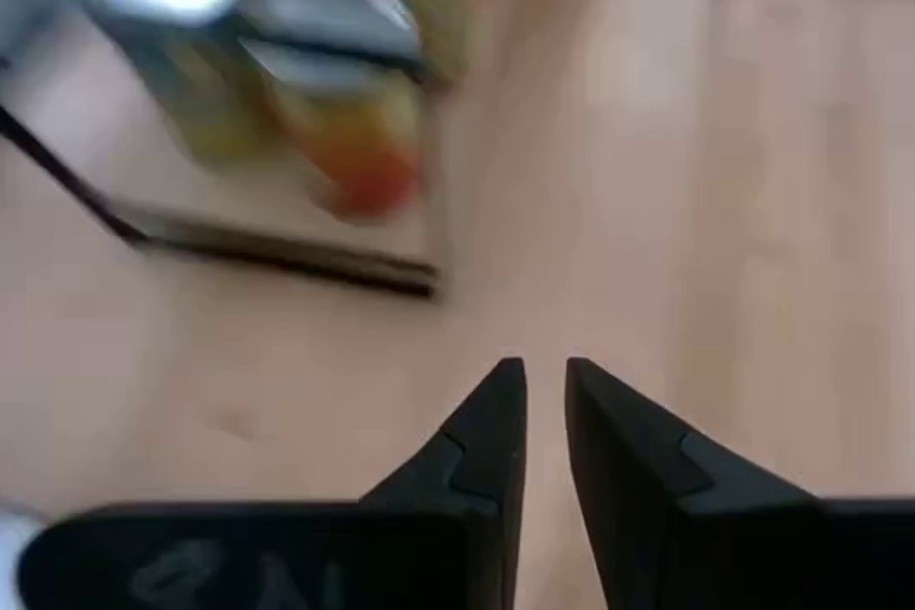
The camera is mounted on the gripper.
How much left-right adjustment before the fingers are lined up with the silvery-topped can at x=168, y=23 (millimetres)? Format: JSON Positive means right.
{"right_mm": -150}
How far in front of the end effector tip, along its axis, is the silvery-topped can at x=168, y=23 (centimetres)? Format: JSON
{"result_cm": 16.3}
